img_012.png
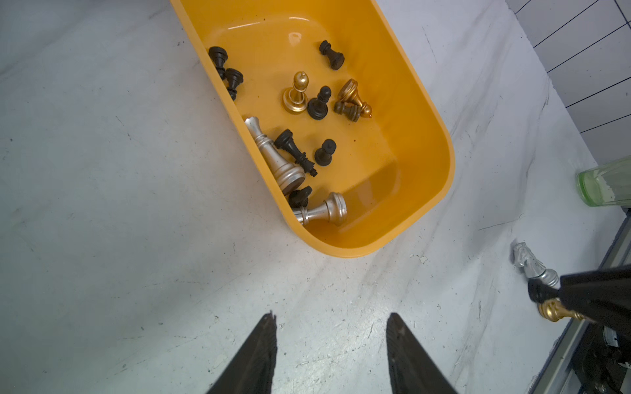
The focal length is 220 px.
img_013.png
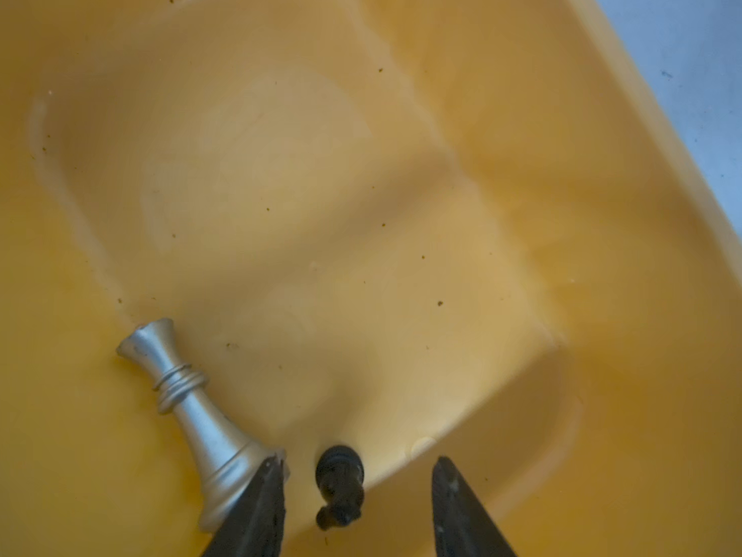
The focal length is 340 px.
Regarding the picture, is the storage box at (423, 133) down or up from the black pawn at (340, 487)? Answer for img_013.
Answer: Up.
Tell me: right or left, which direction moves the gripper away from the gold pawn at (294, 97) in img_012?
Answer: Right.
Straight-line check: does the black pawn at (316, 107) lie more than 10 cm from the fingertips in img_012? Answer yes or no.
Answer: Yes.
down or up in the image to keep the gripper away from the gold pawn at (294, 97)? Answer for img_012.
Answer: Down.
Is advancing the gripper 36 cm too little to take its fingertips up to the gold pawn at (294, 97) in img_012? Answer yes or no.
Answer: No.
